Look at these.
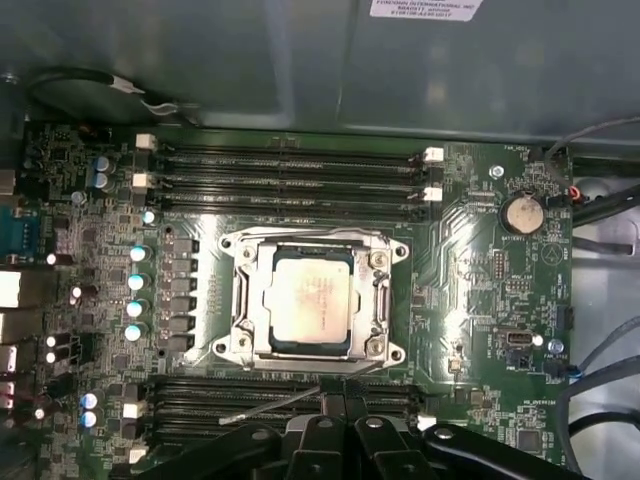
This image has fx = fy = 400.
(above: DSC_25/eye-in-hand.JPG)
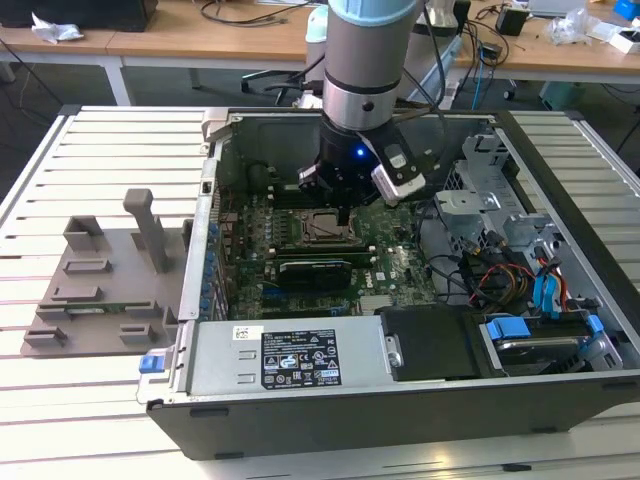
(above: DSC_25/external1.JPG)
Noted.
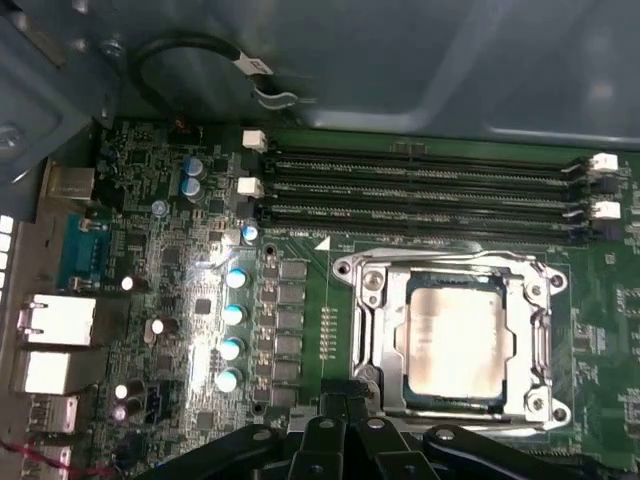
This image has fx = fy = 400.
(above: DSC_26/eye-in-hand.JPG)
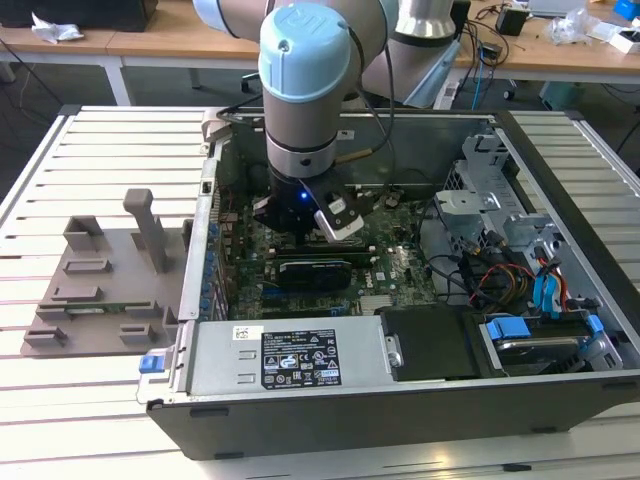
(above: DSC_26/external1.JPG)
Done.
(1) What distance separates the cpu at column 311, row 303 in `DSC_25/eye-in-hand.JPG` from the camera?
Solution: about 0.208 m
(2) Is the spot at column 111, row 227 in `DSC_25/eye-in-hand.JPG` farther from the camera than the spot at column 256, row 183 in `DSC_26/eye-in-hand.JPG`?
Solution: yes
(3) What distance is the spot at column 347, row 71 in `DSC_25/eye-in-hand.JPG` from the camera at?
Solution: about 0.154 m
